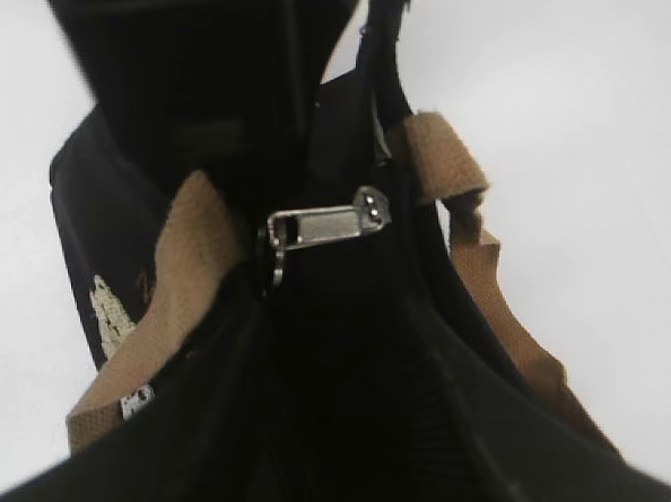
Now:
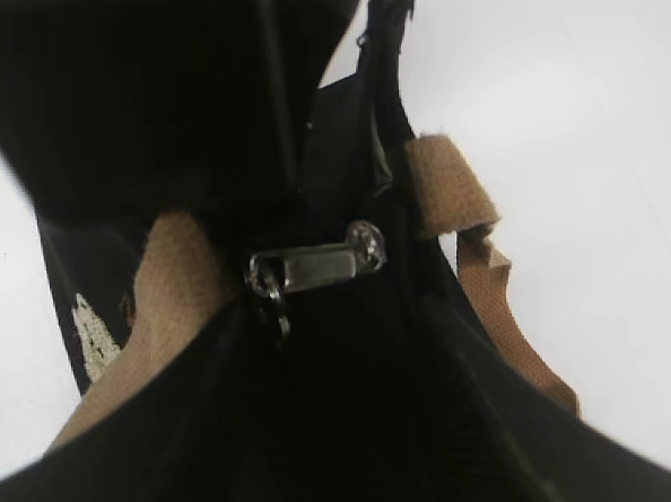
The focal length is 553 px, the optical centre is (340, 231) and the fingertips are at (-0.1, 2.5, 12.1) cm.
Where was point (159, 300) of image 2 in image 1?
[179, 264]
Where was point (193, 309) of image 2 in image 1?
[212, 266]
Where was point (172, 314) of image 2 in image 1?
[191, 275]
